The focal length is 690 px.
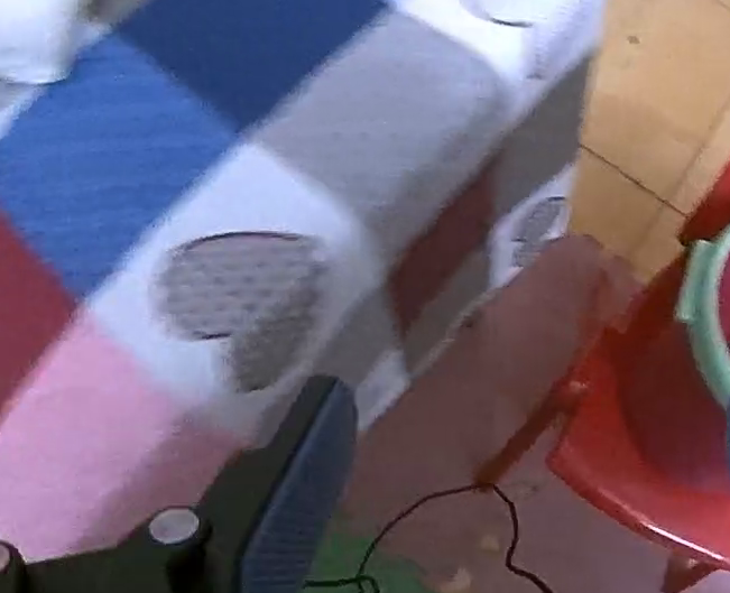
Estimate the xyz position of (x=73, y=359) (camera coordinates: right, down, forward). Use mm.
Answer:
(-88, 20, 193)

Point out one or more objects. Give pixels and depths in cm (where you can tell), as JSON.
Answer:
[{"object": "red chair", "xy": [645, 454], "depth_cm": 64.7}, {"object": "thin black cable", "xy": [509, 553]}]

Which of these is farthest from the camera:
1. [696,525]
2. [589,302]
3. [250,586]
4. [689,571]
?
[589,302]

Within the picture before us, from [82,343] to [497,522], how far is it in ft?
2.594

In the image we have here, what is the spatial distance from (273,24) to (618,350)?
22.36 inches

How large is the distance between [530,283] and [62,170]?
0.854 meters

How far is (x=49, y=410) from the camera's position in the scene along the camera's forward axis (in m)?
0.189

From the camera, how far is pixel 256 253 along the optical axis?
0.200 metres

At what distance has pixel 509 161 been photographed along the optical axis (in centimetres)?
27.5

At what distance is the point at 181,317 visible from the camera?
0.195 meters

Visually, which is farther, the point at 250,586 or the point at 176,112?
the point at 176,112

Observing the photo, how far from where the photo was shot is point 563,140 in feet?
1.003

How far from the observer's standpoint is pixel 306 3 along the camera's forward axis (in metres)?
0.231

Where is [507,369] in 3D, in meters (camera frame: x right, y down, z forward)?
(0.198, 0.104, 0.952)

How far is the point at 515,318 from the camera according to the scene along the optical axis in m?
0.976

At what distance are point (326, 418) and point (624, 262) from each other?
0.971 meters

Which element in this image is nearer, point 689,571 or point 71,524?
point 71,524

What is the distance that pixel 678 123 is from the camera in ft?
3.514
